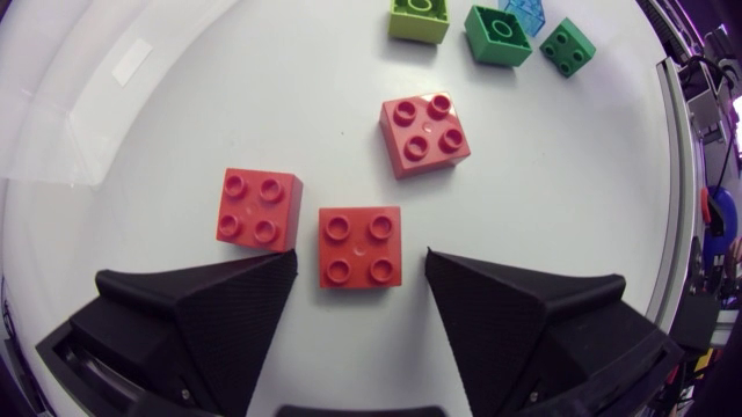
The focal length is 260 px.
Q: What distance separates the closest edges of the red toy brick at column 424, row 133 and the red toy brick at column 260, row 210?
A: 0.039 m
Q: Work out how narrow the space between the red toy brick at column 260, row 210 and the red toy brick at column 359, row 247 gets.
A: 0.011 m
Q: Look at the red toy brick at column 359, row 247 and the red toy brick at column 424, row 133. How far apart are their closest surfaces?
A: 0.013 m
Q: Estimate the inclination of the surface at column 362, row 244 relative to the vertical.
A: 87°
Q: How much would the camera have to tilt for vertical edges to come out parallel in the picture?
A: 84°
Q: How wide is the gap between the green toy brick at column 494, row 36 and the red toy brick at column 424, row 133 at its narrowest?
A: 0.042 m
